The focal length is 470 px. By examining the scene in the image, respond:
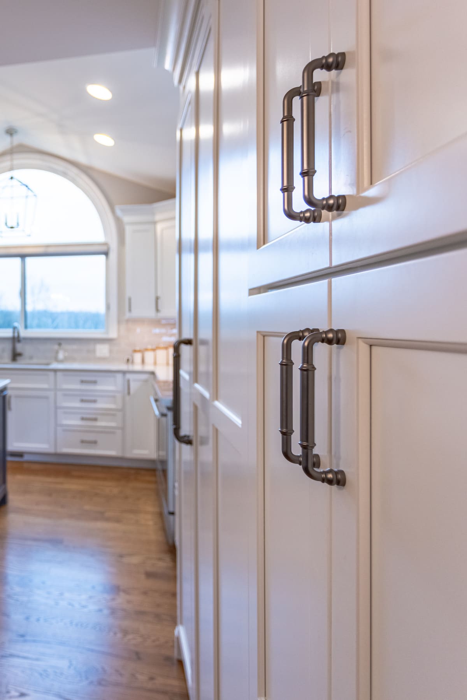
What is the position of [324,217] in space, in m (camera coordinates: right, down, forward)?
(0.09, -0.13, 0.45)

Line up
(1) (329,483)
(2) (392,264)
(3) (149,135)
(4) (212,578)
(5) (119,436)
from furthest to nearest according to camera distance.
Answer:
(5) (119,436)
(3) (149,135)
(4) (212,578)
(1) (329,483)
(2) (392,264)

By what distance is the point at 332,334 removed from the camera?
1.42 feet

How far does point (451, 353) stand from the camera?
0.95 feet

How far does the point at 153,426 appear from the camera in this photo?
4.20 meters

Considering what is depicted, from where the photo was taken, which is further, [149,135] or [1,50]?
[149,135]

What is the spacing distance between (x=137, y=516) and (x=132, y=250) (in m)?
2.48

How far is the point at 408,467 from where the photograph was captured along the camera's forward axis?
34 cm

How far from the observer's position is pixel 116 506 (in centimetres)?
339

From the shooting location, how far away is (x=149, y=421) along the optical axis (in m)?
4.21

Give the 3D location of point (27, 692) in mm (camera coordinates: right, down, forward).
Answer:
(-719, 1198, 1630)

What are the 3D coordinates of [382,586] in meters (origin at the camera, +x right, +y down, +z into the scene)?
(0.12, 0.19, 0.38)

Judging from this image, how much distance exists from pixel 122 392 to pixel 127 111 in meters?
2.30

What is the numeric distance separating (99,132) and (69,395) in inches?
91.4

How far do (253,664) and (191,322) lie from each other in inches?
37.6

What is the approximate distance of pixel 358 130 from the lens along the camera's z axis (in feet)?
1.27

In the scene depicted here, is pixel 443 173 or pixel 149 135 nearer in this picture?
pixel 443 173

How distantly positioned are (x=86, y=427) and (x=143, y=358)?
850 mm

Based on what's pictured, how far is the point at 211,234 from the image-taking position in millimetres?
1128

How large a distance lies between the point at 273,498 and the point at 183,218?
1.29 metres

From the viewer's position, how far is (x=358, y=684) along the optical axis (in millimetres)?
399

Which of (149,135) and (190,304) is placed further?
(149,135)

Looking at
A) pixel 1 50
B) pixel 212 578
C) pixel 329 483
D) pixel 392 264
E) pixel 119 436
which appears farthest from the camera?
pixel 119 436
